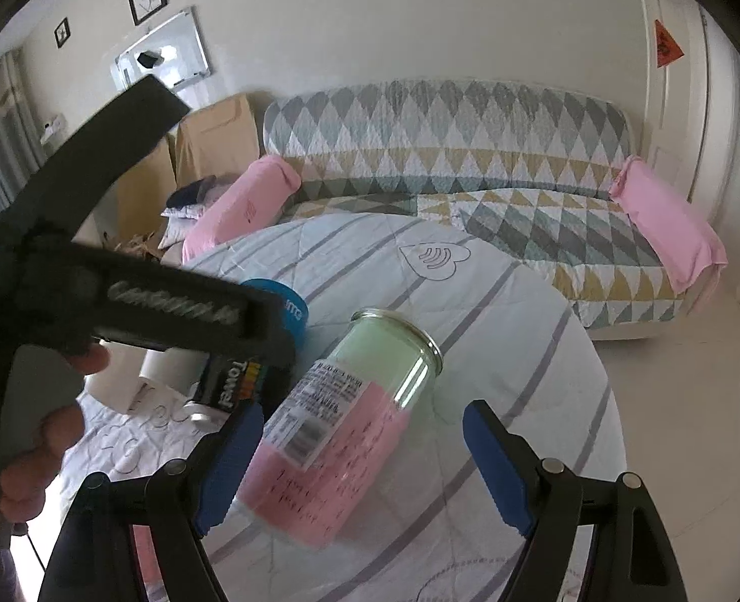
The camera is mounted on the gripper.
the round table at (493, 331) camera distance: 8.9 inches
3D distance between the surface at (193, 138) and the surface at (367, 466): 65.6 inches
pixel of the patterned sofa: (468, 155)
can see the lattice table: nope
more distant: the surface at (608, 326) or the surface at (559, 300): the surface at (608, 326)
